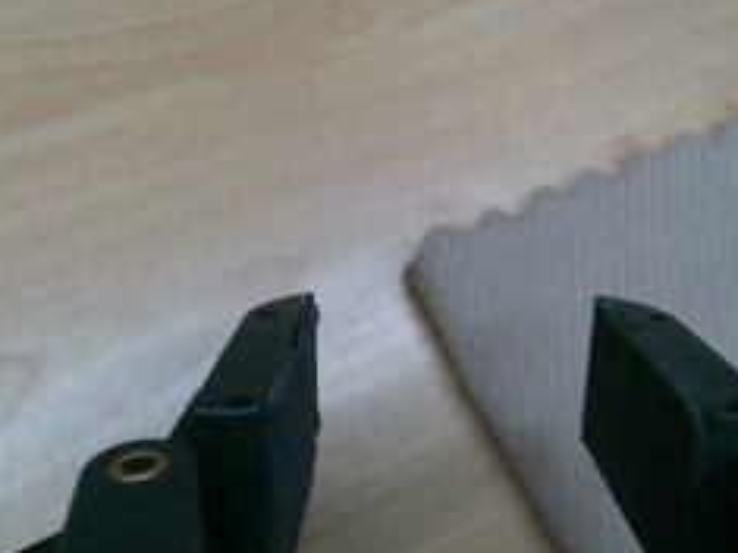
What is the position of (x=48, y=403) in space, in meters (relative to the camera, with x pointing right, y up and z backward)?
(-0.055, -0.022, -0.117)

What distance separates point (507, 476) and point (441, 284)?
39 mm

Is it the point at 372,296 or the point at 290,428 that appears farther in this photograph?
the point at 372,296

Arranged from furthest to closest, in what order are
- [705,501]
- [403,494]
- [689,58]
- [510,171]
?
[689,58]
[510,171]
[403,494]
[705,501]

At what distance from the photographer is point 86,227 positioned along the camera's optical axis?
13.3 centimetres

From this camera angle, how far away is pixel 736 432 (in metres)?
0.06

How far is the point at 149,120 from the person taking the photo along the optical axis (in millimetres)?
146

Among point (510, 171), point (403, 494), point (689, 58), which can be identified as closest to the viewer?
point (403, 494)

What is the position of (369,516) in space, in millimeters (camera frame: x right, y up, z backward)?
(0, -41, -114)

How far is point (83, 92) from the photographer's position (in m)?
0.15

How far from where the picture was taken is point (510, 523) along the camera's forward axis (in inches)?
4.58

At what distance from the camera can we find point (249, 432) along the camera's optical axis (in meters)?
0.07

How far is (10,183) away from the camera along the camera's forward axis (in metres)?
0.14

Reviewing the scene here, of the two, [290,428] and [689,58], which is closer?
[290,428]

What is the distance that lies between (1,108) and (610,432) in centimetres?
13.3

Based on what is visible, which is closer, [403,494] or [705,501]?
[705,501]

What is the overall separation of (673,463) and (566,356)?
0.07 metres

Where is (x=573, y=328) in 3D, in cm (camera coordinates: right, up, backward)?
(4.1, -1.0, -13.5)

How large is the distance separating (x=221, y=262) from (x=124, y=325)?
2.1cm

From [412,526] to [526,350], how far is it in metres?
0.04

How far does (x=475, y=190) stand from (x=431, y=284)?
0.084ft

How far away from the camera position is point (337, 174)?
14.5 cm

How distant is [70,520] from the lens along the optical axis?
0.201ft
